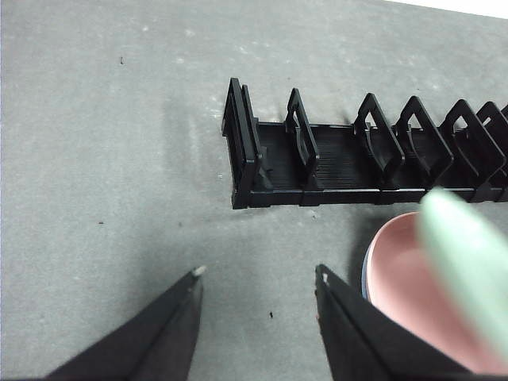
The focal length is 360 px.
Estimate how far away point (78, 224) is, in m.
0.334
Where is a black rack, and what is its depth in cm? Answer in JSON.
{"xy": [357, 163], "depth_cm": 44.8}
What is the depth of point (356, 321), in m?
0.084
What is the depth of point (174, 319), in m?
0.091
